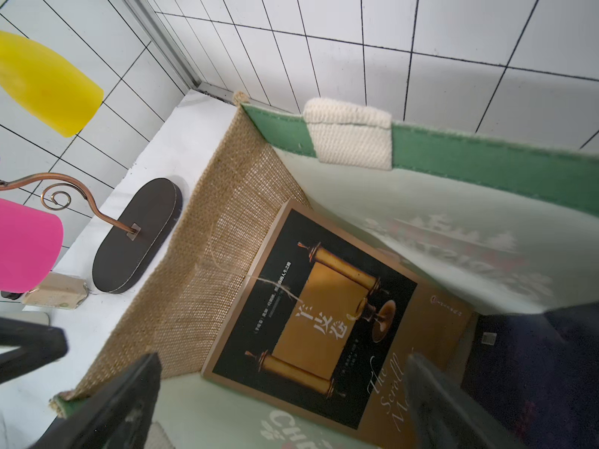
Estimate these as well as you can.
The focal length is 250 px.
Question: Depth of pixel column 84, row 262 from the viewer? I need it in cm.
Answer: Pixel column 84, row 262 sits about 47.7 centimeters away.

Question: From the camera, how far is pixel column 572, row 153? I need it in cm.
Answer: I'd estimate 8.1 centimeters.

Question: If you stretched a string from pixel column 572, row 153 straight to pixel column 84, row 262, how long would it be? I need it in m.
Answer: Straight line: 0.660 meters.

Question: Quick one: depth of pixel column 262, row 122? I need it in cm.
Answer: Maybe 13.9 centimeters.

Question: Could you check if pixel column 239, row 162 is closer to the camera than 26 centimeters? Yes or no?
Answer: yes

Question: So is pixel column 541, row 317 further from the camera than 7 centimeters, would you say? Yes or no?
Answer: yes

